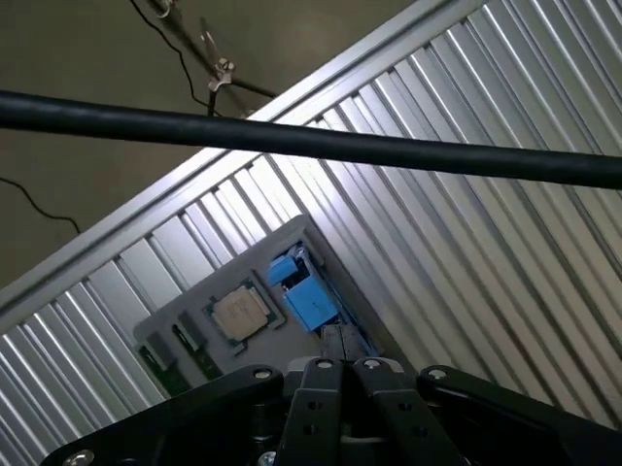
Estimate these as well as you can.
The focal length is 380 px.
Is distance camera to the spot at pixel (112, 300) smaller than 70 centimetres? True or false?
True.
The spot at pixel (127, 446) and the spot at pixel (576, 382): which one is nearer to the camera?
The spot at pixel (127, 446).
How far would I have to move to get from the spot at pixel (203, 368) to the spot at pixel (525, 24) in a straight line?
44.0 centimetres.
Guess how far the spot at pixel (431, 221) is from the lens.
36.5 centimetres.
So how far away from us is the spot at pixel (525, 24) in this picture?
35.4 centimetres.
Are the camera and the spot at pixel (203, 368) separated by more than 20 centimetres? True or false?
True.
